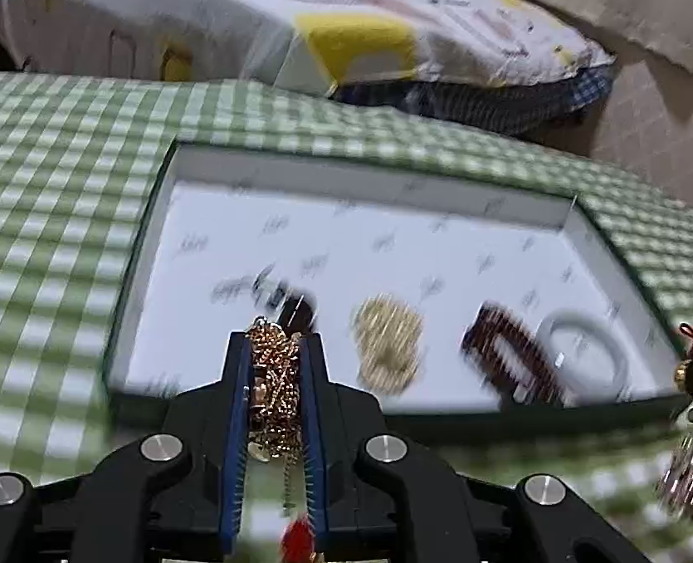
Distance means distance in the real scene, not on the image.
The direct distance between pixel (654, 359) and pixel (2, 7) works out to 1781 mm.
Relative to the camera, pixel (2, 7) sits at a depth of 1162 mm.
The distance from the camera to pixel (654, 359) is 302 mm.
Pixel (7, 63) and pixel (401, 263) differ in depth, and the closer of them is pixel (401, 263).
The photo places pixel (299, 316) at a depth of 260 mm.
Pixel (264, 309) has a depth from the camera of 273 mm.
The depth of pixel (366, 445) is 83 mm.
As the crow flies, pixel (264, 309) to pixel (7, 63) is 1972 mm.
